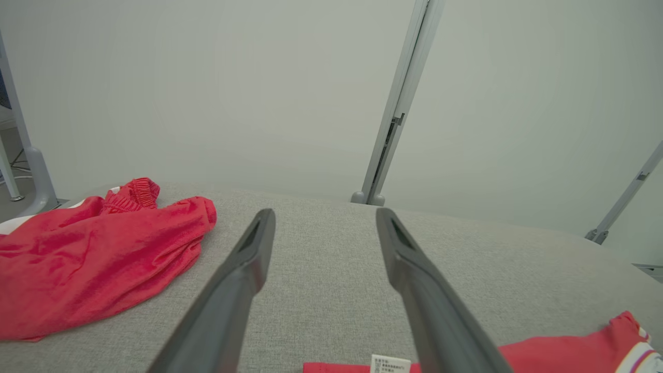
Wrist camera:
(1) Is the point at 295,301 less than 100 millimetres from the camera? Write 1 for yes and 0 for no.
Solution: 0
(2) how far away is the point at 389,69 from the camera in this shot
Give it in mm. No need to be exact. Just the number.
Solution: 675
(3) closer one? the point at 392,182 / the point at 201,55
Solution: point at 201,55
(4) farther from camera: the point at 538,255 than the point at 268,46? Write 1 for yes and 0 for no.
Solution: 0
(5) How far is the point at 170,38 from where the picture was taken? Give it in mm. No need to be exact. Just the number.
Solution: 594
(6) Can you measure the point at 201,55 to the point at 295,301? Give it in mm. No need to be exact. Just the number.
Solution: 631
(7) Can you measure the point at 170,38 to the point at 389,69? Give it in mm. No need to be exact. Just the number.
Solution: 544
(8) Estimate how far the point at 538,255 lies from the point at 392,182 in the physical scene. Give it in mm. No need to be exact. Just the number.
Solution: 444
